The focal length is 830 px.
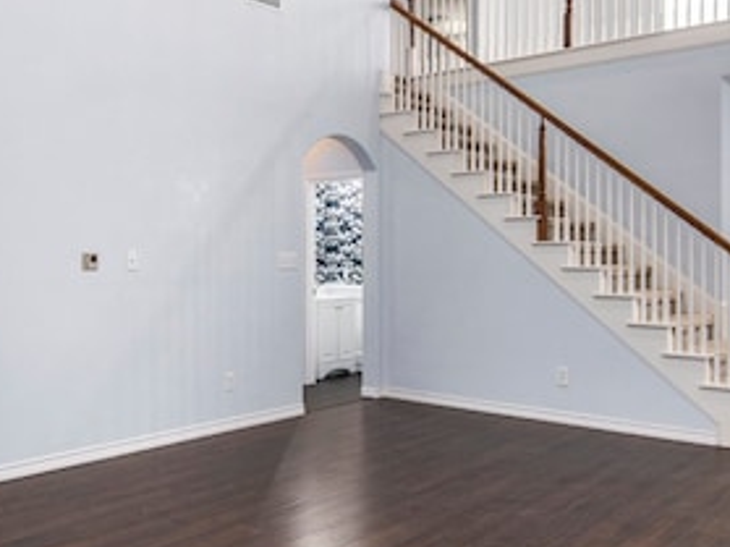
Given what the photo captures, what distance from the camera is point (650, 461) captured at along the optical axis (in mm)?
5189

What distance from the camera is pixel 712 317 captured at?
6252mm

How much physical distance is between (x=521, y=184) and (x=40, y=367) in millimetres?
4114

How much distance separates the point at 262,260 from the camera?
6.20 metres

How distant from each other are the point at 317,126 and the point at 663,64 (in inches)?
118

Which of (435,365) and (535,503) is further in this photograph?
(435,365)

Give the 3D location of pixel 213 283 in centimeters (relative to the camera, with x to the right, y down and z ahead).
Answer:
(-107, 6, 582)

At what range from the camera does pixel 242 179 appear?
19.7 ft

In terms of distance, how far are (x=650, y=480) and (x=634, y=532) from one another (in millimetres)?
917

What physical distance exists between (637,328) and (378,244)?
7.62 feet

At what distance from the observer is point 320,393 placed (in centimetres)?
743

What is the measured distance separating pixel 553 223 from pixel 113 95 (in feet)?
11.3

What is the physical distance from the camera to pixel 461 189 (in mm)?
6767

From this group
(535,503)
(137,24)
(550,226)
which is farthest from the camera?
(550,226)

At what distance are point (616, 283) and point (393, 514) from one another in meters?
2.96

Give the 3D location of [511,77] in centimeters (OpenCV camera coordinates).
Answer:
(141, -191, 797)

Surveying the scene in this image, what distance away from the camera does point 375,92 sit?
726 centimetres

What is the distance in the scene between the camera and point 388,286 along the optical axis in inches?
285

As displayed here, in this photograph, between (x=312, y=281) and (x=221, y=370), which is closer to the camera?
(x=221, y=370)

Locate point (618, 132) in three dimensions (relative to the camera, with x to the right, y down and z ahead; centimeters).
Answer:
(224, -126, 735)

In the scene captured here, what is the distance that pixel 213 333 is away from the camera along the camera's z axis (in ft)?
19.2

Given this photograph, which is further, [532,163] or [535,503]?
[532,163]

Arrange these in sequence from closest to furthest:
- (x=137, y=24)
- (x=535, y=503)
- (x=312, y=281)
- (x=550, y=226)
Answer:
(x=535, y=503) → (x=137, y=24) → (x=550, y=226) → (x=312, y=281)
